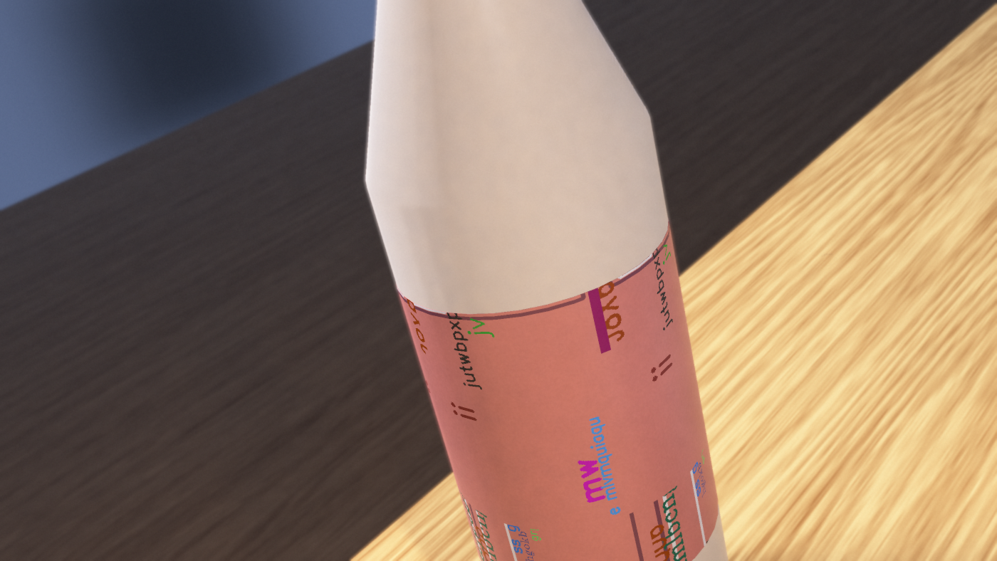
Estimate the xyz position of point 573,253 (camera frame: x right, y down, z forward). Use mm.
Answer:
(14, -5, 201)

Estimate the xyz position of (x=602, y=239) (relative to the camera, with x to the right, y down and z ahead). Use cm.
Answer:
(2.0, -0.8, 20.2)

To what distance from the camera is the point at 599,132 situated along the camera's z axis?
0.650ft

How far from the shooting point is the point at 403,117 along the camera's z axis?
20.0 centimetres

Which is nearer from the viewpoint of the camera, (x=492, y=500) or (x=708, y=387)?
(x=492, y=500)

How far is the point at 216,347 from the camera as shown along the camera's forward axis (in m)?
2.73

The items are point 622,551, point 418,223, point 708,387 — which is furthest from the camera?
point 708,387

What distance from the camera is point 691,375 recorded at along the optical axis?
23.4 cm

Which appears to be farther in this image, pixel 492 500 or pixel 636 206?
pixel 492 500

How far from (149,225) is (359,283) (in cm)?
123.1

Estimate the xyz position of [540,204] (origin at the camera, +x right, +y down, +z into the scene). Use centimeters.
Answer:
(0.8, -1.4, 19.5)

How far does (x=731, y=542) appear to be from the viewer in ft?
0.99

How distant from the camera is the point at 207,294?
120.38 inches

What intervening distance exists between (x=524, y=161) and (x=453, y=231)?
19 mm

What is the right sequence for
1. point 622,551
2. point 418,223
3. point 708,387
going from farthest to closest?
point 708,387 > point 622,551 > point 418,223

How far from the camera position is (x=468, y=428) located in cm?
22.5

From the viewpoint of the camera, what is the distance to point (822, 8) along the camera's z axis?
4230 millimetres

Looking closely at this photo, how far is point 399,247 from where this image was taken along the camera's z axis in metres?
0.21

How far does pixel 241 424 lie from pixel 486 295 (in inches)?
88.02

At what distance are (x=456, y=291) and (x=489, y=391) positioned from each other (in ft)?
0.08

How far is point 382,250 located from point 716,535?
2827 mm
